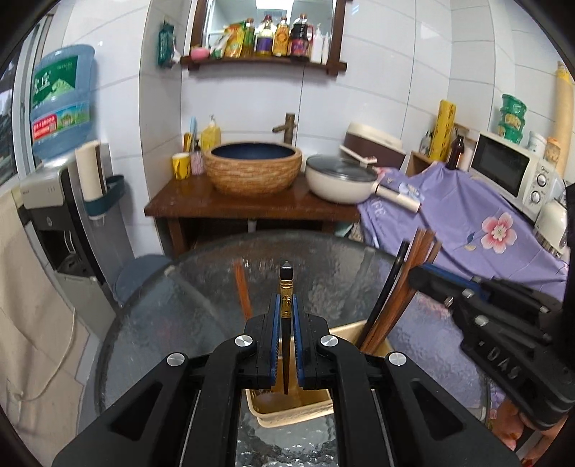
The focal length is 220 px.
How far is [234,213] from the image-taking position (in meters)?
0.724

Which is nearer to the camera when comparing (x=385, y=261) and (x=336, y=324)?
(x=336, y=324)

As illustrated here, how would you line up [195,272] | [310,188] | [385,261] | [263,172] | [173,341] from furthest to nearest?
[310,188] > [263,172] > [385,261] > [195,272] > [173,341]

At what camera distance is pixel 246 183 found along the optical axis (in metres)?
0.708

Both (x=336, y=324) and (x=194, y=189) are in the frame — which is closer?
(x=336, y=324)

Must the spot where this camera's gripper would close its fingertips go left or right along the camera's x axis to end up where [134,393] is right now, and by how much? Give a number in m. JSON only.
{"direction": "left", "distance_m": 0.048}

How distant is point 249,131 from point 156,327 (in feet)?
3.136

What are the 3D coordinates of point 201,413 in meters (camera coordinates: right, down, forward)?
(-0.023, 0.047, 0.043)

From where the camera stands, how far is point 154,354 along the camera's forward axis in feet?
0.944

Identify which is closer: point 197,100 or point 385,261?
point 385,261

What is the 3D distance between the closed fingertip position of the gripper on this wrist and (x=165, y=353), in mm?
305

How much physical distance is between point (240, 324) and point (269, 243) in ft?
0.837

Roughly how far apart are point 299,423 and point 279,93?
45.70 inches

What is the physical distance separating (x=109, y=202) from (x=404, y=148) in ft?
4.692

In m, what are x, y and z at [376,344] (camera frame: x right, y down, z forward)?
(0.093, 0.107, 0.199)

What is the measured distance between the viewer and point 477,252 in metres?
0.587

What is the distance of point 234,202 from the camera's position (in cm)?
74.4

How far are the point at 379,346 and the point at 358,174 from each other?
0.665m

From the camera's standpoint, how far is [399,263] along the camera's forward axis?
19.9 centimetres

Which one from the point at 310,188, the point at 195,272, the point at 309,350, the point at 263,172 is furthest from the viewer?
the point at 310,188

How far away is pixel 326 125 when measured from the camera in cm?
99.1

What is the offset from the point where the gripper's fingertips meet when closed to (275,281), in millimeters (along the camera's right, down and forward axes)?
(-24, 49, 336)

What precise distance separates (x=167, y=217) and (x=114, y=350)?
1.815 ft

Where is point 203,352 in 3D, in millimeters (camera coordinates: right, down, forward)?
(-138, 183, 313)

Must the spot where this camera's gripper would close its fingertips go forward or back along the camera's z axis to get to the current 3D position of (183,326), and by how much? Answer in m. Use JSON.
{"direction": "forward", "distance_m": 0.215}

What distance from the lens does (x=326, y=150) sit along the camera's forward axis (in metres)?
1.072

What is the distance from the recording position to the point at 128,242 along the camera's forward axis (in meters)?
0.809
